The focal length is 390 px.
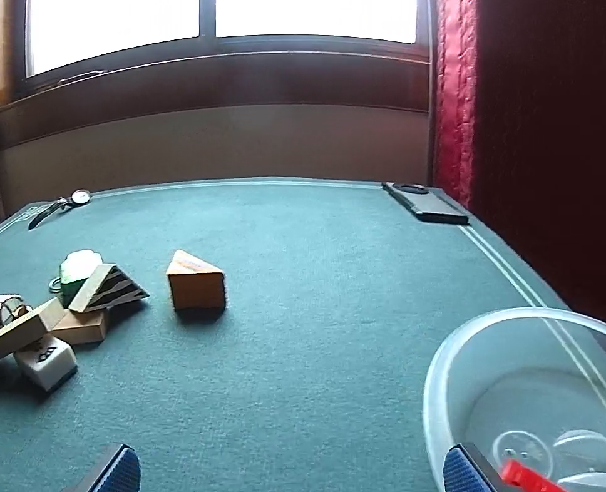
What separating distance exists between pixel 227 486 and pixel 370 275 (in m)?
0.23

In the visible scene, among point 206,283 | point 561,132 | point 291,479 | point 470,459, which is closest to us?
point 470,459

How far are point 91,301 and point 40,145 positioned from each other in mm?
759

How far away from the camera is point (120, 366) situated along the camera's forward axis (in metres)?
0.21

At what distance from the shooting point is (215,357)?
0.23 m

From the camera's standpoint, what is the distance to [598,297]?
606mm

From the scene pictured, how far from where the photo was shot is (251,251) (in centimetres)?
36.6

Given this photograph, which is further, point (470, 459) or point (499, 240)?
point (499, 240)

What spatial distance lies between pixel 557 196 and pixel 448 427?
56.6 centimetres

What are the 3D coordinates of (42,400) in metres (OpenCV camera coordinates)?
(-0.160, 0.085, 0.182)

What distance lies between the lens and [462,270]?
35.5cm

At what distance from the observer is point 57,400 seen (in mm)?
184

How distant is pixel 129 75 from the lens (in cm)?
71.9

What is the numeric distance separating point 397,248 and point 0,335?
1.162ft

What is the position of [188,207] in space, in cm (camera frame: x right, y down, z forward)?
(-14.8, -5.5, 49.4)

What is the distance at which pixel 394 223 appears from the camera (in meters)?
0.46

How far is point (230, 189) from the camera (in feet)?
1.87

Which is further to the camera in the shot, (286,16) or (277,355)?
(286,16)

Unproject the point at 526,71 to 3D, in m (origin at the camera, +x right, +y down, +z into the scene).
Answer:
(0.332, -0.288, 0.477)

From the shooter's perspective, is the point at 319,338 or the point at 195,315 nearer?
the point at 319,338

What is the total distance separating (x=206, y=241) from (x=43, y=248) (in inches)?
8.64

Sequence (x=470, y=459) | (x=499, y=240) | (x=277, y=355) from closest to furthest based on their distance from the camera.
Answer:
(x=470, y=459), (x=277, y=355), (x=499, y=240)

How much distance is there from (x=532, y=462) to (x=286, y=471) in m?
0.13
